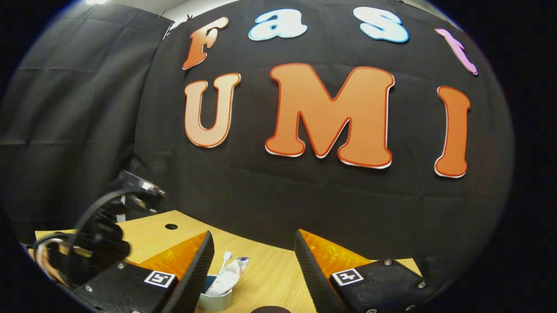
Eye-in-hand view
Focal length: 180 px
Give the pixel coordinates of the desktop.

277,279

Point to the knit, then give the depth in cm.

No knit in this image.

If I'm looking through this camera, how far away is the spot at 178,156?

Approximately 68.5 cm.

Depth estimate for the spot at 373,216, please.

Approximately 42.1 cm.

